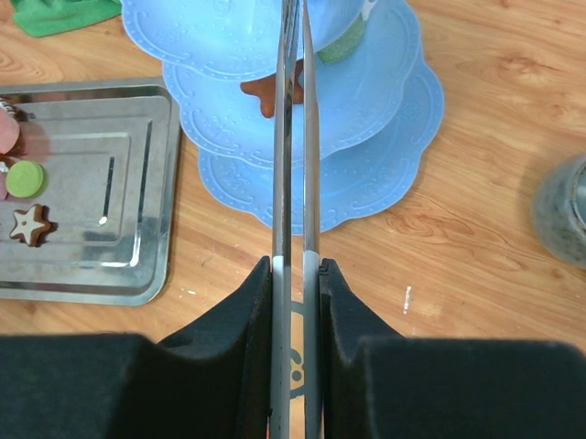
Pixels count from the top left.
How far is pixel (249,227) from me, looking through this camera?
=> around 42 cm
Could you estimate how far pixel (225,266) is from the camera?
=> around 42 cm
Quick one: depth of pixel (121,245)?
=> around 45 cm
